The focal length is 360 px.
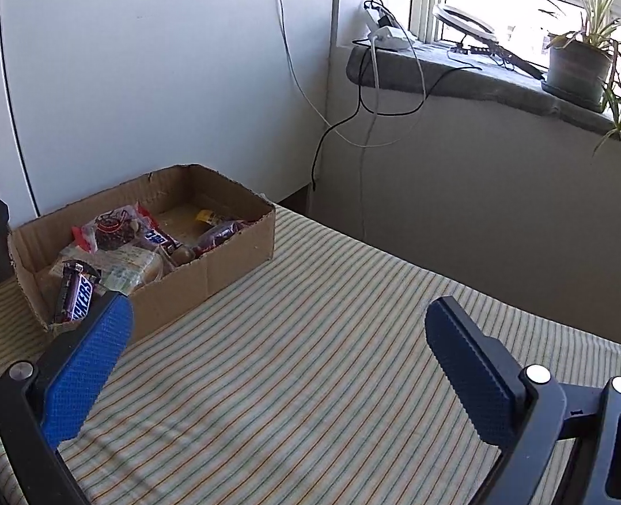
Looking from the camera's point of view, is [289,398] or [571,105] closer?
[289,398]

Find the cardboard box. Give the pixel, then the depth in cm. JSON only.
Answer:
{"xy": [210, 270], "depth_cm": 31.5}

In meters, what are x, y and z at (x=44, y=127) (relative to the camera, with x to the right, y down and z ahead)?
(-0.282, -0.123, 0.281)

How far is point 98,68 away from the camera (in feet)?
0.995

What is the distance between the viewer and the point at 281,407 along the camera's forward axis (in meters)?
0.259

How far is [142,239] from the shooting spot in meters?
0.312

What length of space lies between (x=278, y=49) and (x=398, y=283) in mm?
437

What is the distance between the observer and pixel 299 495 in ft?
0.660

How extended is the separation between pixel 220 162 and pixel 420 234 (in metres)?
0.429

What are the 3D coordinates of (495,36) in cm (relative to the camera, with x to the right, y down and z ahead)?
(61.9, -65.5, 87.1)

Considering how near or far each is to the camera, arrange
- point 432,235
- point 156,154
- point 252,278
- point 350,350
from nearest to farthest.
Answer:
1. point 350,350
2. point 252,278
3. point 156,154
4. point 432,235

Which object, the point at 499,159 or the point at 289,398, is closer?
the point at 289,398

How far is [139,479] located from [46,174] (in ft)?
1.065

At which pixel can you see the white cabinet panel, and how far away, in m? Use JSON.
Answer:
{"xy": [158, 63], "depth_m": 0.367}

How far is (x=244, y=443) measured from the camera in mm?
227

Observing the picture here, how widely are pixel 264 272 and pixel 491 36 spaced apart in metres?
1.031

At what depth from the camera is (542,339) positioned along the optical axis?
316 mm

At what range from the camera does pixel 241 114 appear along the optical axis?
21.10 inches

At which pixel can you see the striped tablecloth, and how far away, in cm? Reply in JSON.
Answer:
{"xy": [332, 380], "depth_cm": 28.3}

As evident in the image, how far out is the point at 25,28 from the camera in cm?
20.8
